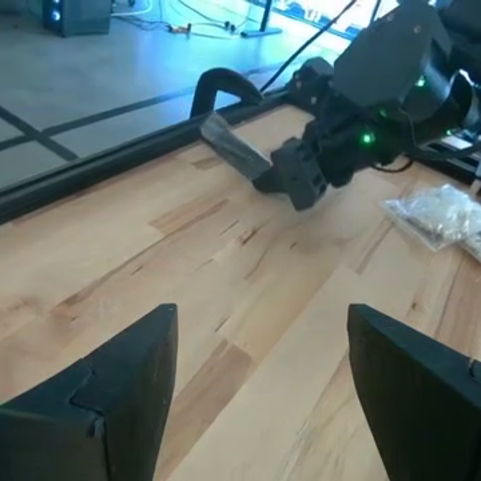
<question>Would a 20 inches advance along the gripper axis leave the fingertips short of the level of the white packet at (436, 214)? (Y/N)</question>
<answer>N</answer>
<question>Does steering the gripper right carry it toward the white packet? (Y/N)</question>
<answer>Y</answer>
